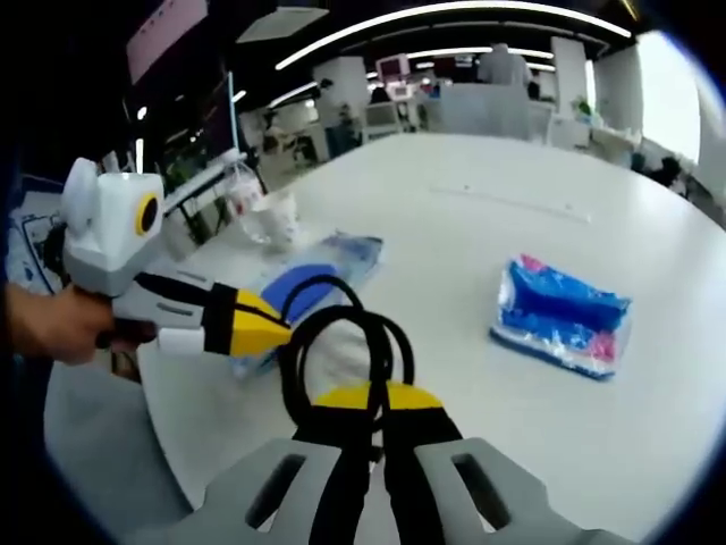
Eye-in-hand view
[request] How long would a straight line from pixel 269,102 to pixel 284,420 be?
1) 30.7 feet 2) 19.5 feet
[reply] 2) 19.5 feet
[request] Guess how far pixel 365,68 is from the lens.
1) 41.0 feet 2) 11.9 feet 3) 22.1 feet 4) 76.1 feet
[reply] 2) 11.9 feet
[request] Along the viewing direction, how far away is pixel 295,159?
1) 6.2 feet 2) 12.7 feet 3) 26.1 feet
[reply] 2) 12.7 feet
[request] Am I right that pixel 269,102 is closer to the camera than pixel 252,424, or not?
1) No 2) Yes
[reply] 1) No
[request] Range to pixel 332,98?
1) 2.0 feet 2) 9.4 feet 3) 4.4 feet
[reply] 2) 9.4 feet
[request] Pixel 398,369 closer than 1 foot to the lens?
1) No 2) Yes
[reply] 2) Yes
